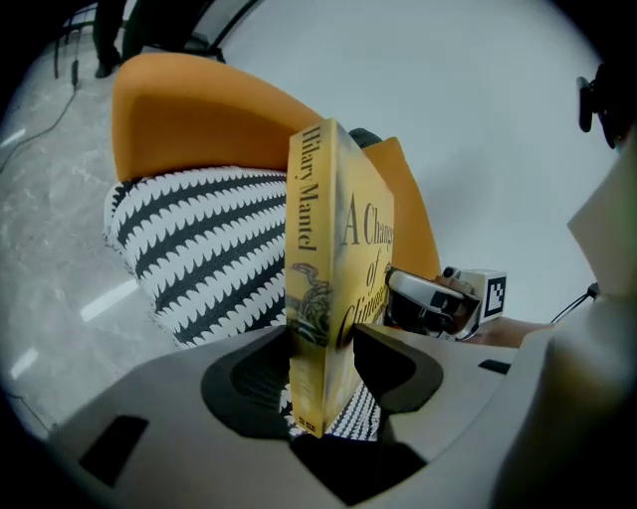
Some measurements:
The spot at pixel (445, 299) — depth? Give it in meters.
Roughly 0.145 metres.
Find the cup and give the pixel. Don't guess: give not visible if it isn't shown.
not visible
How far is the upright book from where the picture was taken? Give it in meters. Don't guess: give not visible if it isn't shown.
Roughly 0.068 metres.
